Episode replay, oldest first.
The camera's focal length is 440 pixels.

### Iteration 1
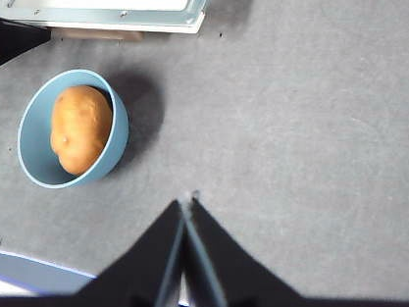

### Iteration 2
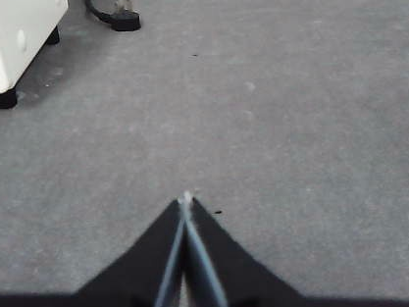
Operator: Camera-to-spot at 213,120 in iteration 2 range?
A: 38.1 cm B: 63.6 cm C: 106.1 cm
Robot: A
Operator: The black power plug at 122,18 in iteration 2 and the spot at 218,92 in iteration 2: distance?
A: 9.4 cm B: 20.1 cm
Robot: B
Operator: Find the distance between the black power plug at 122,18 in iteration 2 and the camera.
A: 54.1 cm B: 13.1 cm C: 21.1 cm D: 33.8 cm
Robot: A
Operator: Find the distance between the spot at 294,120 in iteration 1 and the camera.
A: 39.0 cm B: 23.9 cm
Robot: A
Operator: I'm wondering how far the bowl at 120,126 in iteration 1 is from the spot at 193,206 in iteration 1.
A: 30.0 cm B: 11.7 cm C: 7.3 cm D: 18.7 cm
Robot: A
